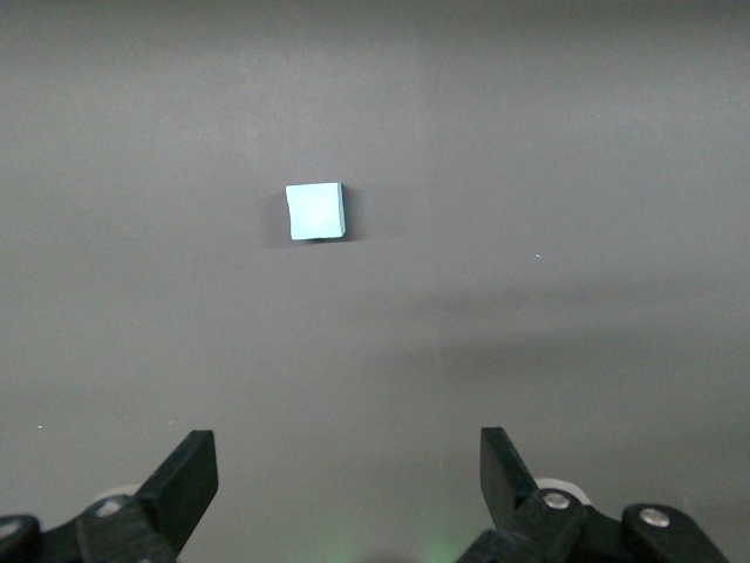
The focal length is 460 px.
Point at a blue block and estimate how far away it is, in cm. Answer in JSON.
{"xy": [316, 204], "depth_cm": 52.2}
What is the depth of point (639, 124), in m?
0.558
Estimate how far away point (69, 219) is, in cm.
58.1
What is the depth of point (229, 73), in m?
0.544
